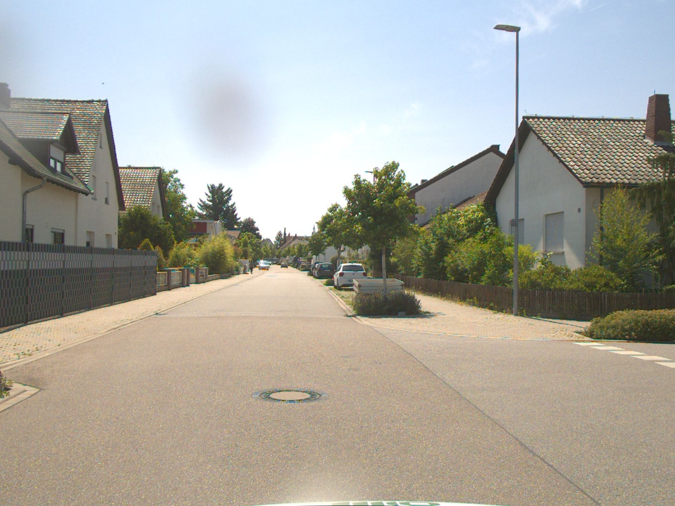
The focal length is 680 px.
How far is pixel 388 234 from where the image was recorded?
21439 millimetres

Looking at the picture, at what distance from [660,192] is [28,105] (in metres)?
29.7

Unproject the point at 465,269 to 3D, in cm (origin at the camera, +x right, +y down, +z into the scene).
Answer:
(506, 62, 2696)

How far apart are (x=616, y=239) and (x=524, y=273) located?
427 centimetres

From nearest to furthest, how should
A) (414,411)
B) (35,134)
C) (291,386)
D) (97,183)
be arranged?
(414,411)
(291,386)
(35,134)
(97,183)

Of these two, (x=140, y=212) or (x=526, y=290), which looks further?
(x=140, y=212)

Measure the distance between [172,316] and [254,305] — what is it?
186 inches

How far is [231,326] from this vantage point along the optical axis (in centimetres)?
1697

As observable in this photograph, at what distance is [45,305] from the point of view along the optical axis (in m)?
17.5

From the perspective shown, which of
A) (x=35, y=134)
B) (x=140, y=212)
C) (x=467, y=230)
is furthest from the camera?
(x=140, y=212)

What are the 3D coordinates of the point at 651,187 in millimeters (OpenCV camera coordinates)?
(9304, -1856, 20037)

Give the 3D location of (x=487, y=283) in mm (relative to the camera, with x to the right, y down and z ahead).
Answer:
(5435, 1041, 24629)

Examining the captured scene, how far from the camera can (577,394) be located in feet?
27.1

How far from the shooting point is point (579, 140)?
80.3ft

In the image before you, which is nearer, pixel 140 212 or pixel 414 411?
pixel 414 411

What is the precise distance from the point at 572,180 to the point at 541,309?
18.6ft

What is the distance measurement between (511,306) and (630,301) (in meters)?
3.45

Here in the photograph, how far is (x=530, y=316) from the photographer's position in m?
19.4

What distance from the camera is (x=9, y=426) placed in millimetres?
6677

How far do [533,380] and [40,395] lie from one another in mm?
6253

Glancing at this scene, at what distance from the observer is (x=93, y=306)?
70.3ft

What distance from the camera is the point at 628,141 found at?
24691 mm

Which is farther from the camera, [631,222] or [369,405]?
[631,222]
